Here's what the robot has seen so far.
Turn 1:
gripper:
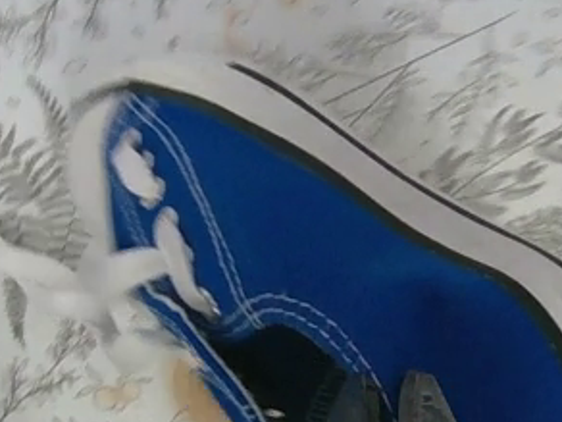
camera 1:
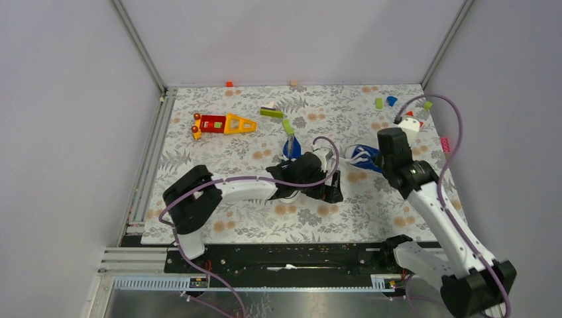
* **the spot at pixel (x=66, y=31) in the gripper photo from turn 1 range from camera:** 37 cm
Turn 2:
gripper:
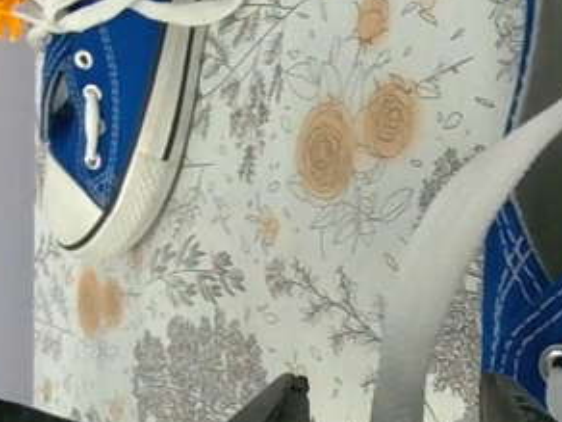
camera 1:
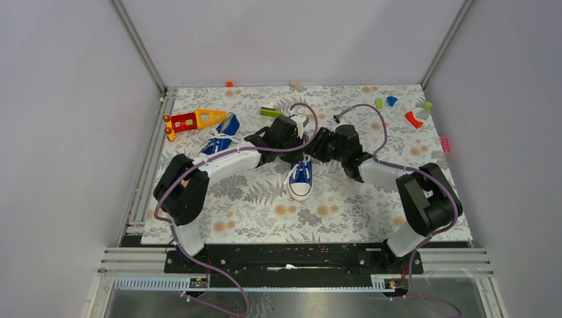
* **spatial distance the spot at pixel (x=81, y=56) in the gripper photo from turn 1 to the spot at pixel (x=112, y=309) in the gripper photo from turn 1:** 11 cm
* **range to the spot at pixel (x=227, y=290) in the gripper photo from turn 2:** 40 cm
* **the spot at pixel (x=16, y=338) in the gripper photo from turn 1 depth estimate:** 35 cm
